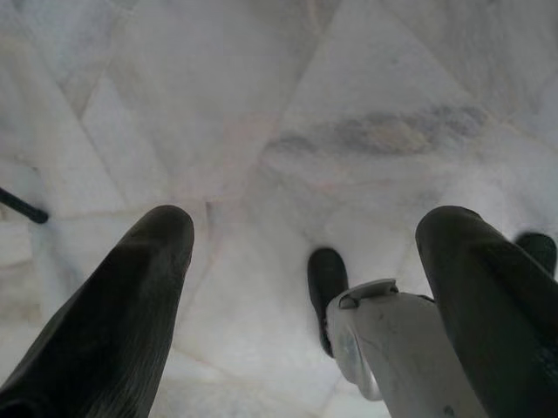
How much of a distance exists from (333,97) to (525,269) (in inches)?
22.83

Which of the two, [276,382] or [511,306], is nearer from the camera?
[511,306]

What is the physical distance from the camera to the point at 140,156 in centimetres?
63.0

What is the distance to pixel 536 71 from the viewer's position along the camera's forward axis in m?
0.595

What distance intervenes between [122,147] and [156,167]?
0.236 feet

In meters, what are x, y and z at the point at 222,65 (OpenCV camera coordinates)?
(-0.101, -0.248, 0.617)

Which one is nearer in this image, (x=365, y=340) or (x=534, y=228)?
(x=365, y=340)

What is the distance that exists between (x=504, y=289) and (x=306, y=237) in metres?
0.554

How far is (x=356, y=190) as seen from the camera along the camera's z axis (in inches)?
24.05

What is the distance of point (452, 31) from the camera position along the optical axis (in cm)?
59.8

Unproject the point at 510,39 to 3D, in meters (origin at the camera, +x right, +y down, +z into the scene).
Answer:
(0.391, -0.285, 0.595)

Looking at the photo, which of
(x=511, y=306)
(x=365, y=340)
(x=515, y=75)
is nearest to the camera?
(x=511, y=306)

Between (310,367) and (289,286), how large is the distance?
0.501 ft

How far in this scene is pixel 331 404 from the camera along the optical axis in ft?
2.057

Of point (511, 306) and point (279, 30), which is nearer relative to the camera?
point (511, 306)

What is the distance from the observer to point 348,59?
1.990 ft

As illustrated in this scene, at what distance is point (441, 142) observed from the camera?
0.603 metres

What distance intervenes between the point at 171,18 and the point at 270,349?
2.010 feet

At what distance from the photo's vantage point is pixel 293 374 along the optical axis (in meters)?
0.627

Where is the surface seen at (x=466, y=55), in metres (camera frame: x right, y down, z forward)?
(0.319, -0.260, 0.598)

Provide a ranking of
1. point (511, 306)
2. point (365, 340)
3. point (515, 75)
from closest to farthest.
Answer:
point (511, 306), point (365, 340), point (515, 75)

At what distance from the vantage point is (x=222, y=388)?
63.2cm

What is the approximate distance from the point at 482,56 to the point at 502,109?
0.097m
